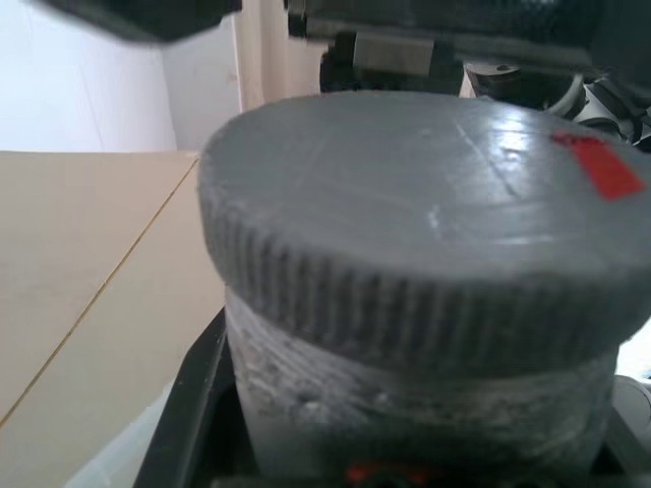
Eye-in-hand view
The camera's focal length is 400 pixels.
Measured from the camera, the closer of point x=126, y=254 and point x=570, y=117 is point x=570, y=117.
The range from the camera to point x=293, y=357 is 0.060 m.
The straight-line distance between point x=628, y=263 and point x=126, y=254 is 0.470 m.
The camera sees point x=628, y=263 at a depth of 0.046 m.
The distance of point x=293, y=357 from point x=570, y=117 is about 0.269 m.
